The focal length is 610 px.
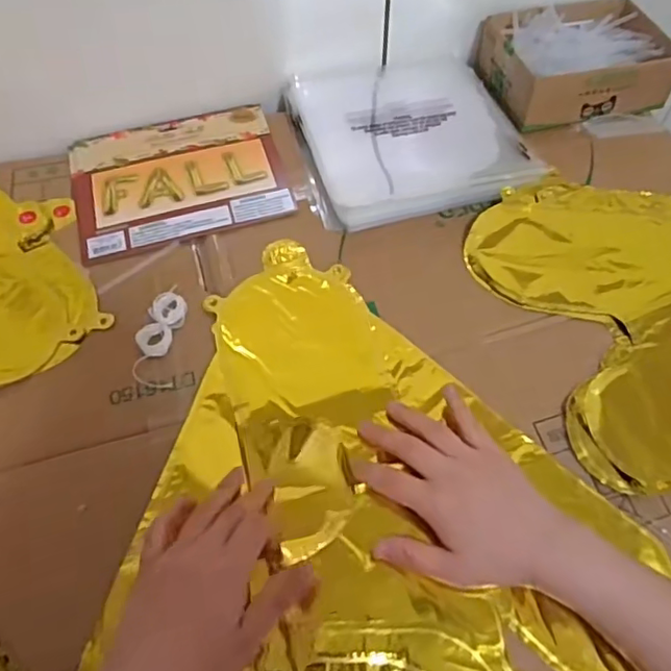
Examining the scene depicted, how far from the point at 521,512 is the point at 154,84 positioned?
564 millimetres

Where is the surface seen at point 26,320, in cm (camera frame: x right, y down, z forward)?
(-25.1, -1.9, 52.5)

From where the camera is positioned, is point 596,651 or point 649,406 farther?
point 649,406

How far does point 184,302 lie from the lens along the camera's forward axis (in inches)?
20.81

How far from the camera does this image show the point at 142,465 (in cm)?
47.2

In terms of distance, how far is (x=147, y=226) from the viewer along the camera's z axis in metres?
0.571

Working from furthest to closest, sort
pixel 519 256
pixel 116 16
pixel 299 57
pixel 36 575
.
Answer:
pixel 299 57 → pixel 116 16 → pixel 519 256 → pixel 36 575

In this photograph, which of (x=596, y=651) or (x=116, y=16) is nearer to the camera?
(x=596, y=651)

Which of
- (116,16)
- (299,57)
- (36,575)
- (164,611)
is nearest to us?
(164,611)

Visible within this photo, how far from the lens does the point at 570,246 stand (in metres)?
0.551

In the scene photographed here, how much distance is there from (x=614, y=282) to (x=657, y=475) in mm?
166

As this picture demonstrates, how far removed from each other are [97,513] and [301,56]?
498 mm

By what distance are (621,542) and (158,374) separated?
361 millimetres

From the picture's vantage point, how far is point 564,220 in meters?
0.565

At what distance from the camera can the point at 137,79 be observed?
64.9 cm

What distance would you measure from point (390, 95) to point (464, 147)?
0.378 ft

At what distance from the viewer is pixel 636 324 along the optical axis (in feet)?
1.692

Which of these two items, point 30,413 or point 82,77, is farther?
point 82,77

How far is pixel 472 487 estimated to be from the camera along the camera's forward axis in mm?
433

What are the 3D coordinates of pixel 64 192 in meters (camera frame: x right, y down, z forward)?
(-0.261, -0.145, 0.599)

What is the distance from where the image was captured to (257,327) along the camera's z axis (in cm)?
51.2

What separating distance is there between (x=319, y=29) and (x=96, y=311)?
1.248 ft

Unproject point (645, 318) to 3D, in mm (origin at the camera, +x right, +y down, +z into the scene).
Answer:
(271, -19, 518)
